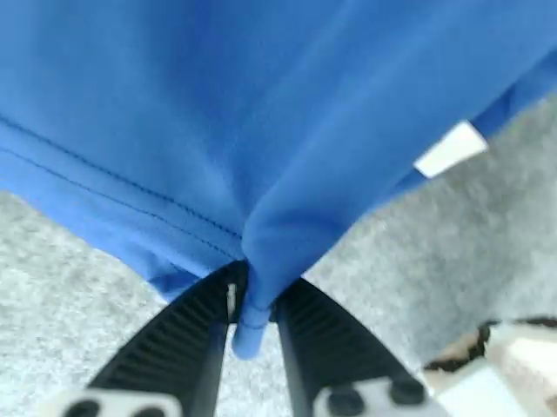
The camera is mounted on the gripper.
Prompt: How far from the camera would you say the surface at <150, 353> is?
Response: 3.5 inches

Prompt: How far from the camera would you say the surface at <36, 244> is?
Response: 5.5 inches

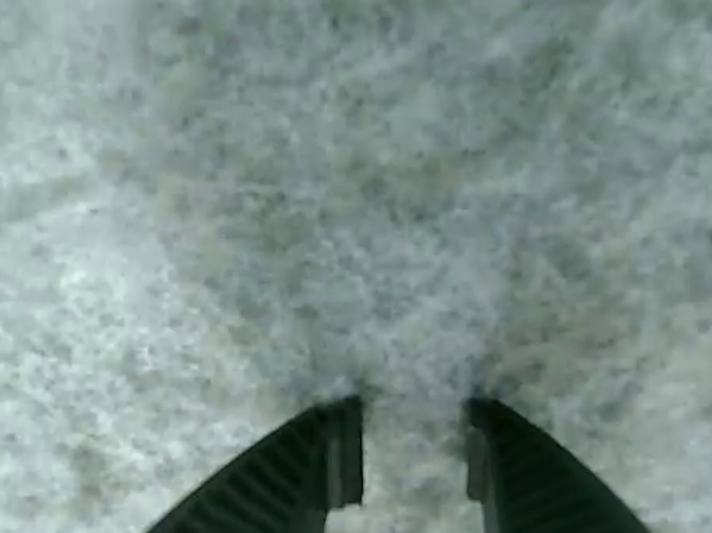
Prompt: How far from the camera would you say the surface at <644, 450> is?
Response: 5.6 inches

Prompt: How far from the camera would you say the surface at <547, 196> is?
Response: 4.9 inches

